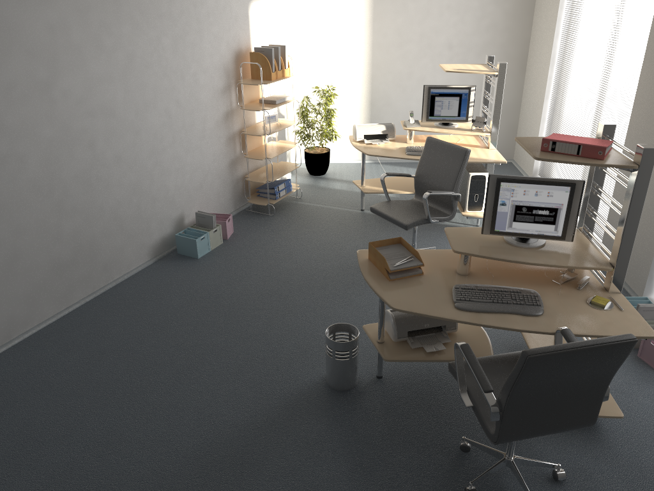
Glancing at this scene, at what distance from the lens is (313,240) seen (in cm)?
552

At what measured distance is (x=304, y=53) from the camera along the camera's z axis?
23.3 ft

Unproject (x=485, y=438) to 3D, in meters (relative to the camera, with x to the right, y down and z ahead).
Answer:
(0.89, 1.09, 3.18)

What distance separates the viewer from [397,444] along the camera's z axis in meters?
3.15

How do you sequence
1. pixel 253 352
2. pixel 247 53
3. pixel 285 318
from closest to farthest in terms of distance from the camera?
pixel 253 352 → pixel 285 318 → pixel 247 53

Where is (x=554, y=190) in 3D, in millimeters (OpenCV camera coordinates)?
(1280, -311, 3185)

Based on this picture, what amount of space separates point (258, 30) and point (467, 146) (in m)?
2.46

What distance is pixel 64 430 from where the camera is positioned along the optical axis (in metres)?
3.27

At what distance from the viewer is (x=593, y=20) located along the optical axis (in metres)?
5.39

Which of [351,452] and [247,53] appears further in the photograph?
[247,53]

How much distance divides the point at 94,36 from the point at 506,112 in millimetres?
5187

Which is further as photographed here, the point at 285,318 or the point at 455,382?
the point at 285,318

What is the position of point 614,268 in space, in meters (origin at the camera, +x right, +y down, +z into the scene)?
(1.58, 0.12, 3.11)

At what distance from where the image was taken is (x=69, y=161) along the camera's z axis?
4.16 metres

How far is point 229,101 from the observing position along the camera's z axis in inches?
224

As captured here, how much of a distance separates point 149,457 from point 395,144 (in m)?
3.90

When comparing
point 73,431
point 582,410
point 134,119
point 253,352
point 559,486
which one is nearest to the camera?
point 582,410

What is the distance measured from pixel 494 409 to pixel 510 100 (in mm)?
5778

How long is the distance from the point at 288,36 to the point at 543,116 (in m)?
3.22

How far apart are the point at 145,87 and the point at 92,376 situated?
7.75ft

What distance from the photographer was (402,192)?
19.3 ft

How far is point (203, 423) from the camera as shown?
3.31 meters

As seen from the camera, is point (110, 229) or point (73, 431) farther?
point (110, 229)
